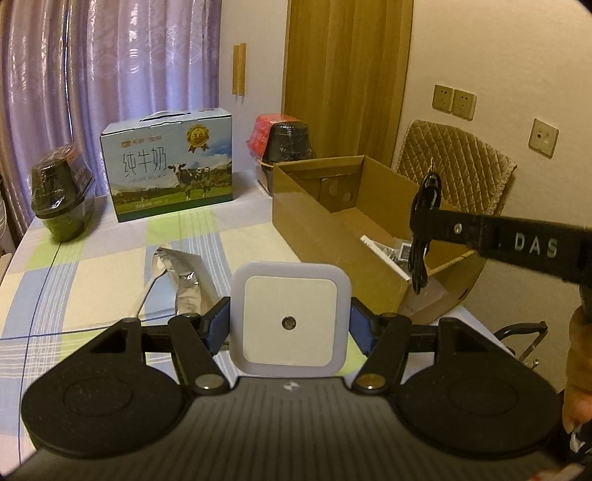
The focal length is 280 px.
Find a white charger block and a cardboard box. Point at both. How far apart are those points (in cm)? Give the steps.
White charger block: pixel (288, 309), depth ≈ 12.2 cm
Cardboard box: pixel (165, 161), depth ≈ 50.5 cm
Gap across the image ≈ 31.7 cm
Depth gap = 50.5 - 12.2 = 38.3 cm
Distance = sqrt(gap across the image^2 + depth gap^2) = sqrt(31.7^2 + 38.3^2) = 49.7 cm
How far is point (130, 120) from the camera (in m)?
0.49
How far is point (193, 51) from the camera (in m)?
1.12
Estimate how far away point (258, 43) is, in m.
0.78
